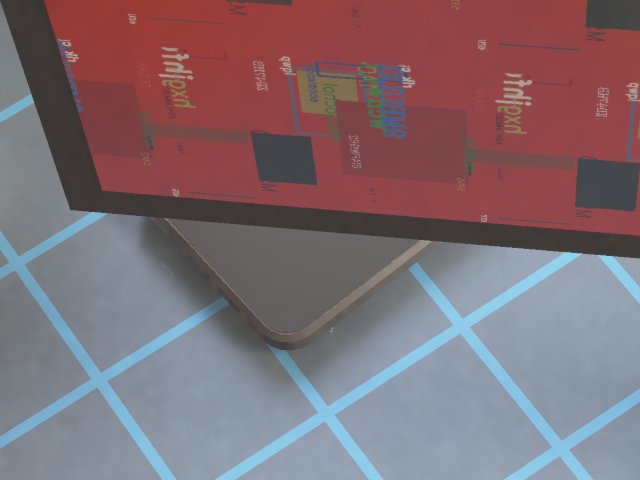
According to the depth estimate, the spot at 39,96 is 46.1 cm from the camera.
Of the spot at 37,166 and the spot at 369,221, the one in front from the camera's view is the spot at 369,221.
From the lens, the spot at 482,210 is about 47.7 cm away.
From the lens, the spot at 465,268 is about 63.5 cm away.
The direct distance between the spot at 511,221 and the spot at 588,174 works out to 2.7 cm.
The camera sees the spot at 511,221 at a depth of 47.9 cm.
